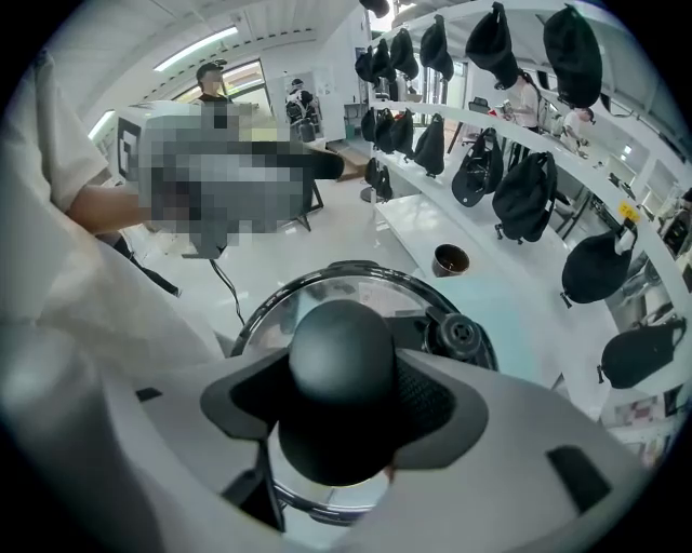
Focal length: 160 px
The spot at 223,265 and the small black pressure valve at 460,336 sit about 1.93 meters from each other.
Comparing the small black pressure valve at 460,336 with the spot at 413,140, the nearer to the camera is the small black pressure valve at 460,336.
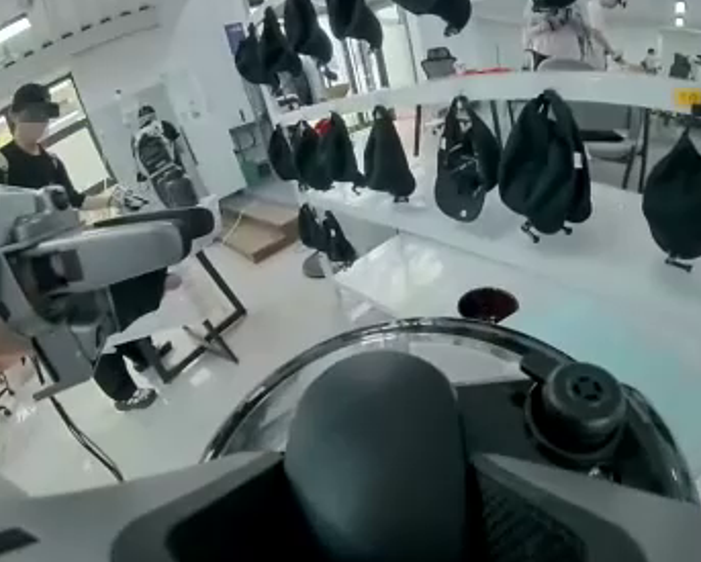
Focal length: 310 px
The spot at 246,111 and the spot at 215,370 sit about 3.48 meters from each other.
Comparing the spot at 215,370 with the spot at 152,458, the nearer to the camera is the spot at 152,458.
